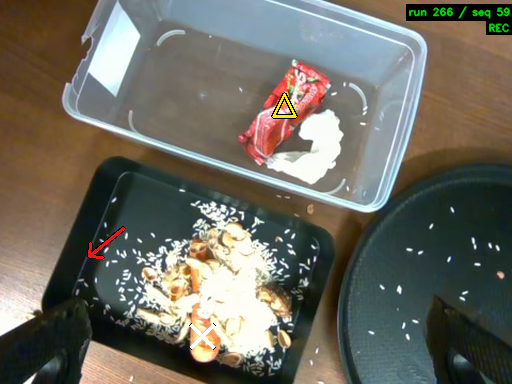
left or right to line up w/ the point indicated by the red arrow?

Left.

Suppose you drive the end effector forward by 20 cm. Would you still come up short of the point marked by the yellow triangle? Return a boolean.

True

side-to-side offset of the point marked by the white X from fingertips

6.1 cm left.

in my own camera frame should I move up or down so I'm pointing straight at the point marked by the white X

Down.

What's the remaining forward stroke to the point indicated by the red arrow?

24.9 cm.

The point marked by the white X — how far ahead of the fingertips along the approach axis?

19.0 cm.

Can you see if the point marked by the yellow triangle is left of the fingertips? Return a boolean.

False

